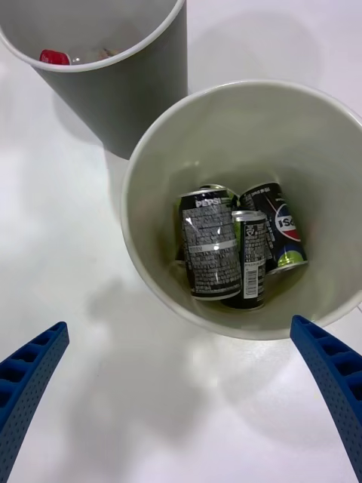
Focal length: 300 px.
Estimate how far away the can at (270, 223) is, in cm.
35.0
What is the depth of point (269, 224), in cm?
34.2
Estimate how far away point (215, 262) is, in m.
0.29
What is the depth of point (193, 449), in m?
0.40
